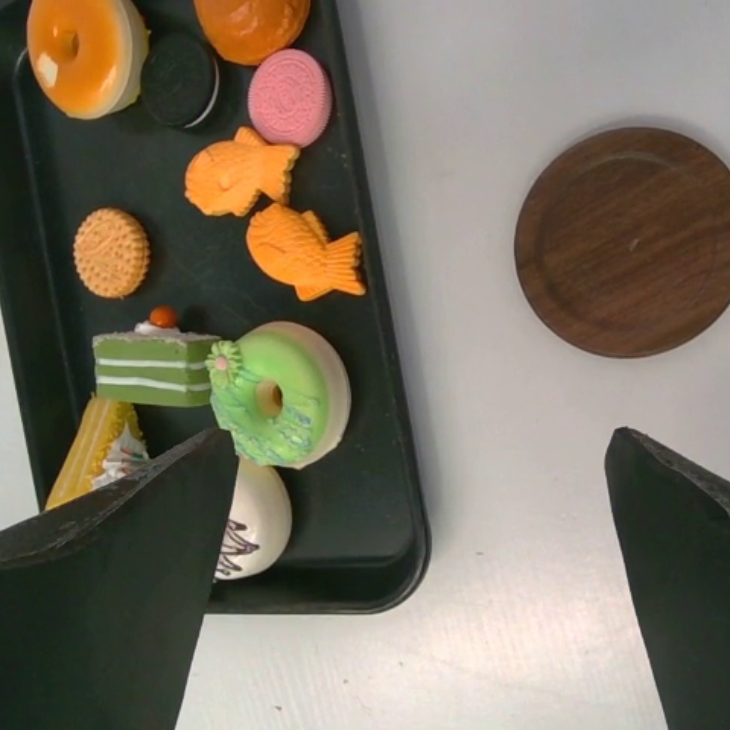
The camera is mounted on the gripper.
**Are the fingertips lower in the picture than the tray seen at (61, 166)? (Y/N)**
Y

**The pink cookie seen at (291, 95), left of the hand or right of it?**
Left

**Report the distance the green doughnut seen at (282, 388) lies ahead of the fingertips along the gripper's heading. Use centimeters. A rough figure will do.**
10 centimeters

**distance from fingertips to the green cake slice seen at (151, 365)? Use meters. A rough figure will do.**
0.22 meters

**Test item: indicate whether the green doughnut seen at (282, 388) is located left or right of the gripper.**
Left

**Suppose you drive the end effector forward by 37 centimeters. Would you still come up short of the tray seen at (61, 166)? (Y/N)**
N

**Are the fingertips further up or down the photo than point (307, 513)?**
Up

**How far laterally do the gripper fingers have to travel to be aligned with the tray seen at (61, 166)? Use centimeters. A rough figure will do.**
Left: 21 centimeters

